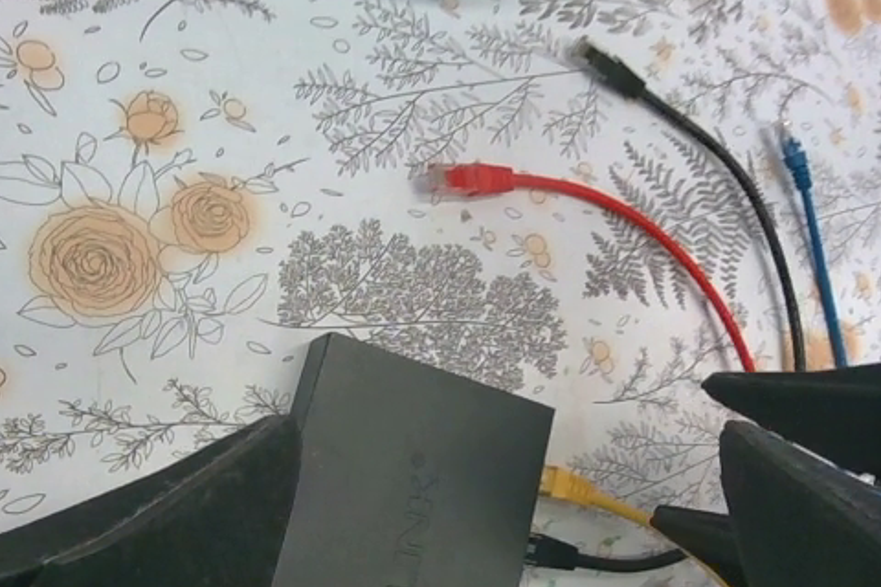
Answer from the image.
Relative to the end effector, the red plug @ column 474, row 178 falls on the left.
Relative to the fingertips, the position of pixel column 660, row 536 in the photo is lower.
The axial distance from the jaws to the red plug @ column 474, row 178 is 17.1 centimeters.
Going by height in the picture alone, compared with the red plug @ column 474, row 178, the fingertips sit lower.
